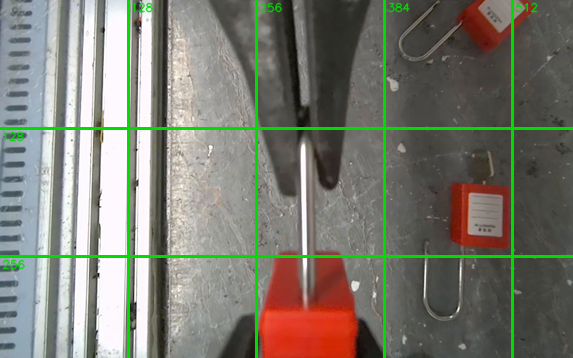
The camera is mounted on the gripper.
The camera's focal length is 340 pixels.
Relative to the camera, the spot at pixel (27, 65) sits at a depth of 28.8 cm.
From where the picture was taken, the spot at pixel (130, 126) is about 29.1 cm away.
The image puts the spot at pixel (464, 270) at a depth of 28.5 cm.
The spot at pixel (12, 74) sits 28.8 cm from the camera.
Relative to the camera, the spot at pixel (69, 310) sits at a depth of 29.0 cm.
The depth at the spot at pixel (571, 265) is 28.4 cm.
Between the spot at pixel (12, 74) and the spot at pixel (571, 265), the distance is 48.8 cm.
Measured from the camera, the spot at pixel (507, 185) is 28.4 cm away.
